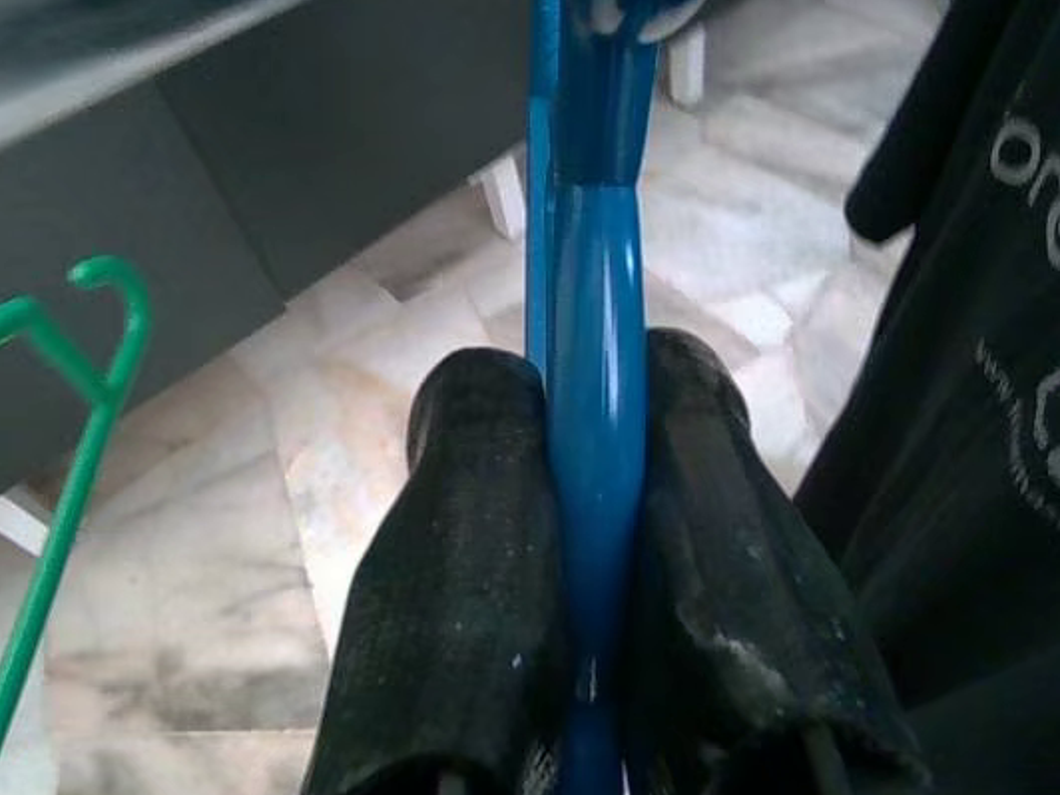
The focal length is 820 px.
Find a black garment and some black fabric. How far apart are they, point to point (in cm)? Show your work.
Black garment: pixel (1009, 120), depth ≈ 37.3 cm
Black fabric: pixel (433, 588), depth ≈ 5.9 cm
Difference in the image plane ≈ 25.9 cm
Depth difference = 37.3 − 5.9 = 31.4 cm
Straight-line distance = √(difference in the image plane² + depth difference²) = √(25.9² + 31.4²) = 40.7 cm
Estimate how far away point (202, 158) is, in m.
0.72
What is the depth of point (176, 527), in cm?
97.9
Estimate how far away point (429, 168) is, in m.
0.91
